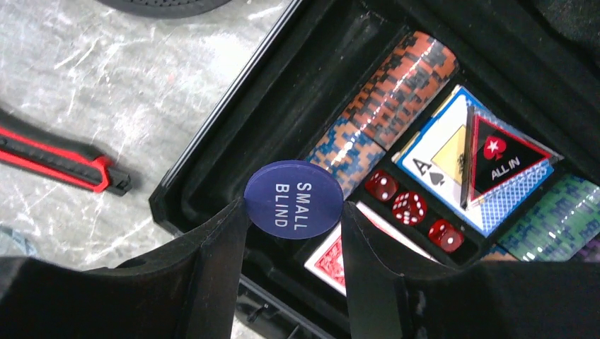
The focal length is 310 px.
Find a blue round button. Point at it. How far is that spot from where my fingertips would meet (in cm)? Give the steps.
Where the fingertips would meet: pixel (293, 206), depth ≈ 14.9 cm
Blue round button: pixel (292, 193), depth ≈ 14.2 cm
Forward = object depth - fingertip depth = 14.2 - 14.9 = -0.7 cm
Right of the fingertips ≈ 0.0 cm
Down from the fingertips ≈ -0.7 cm
Straight-line distance = √(forward² + right² + down²) = √((-0.7)² + 0.0² + (-0.7)²) = 1.0 cm
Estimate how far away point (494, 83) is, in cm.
18.6
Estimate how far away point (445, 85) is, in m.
0.199
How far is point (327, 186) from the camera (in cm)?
13.9
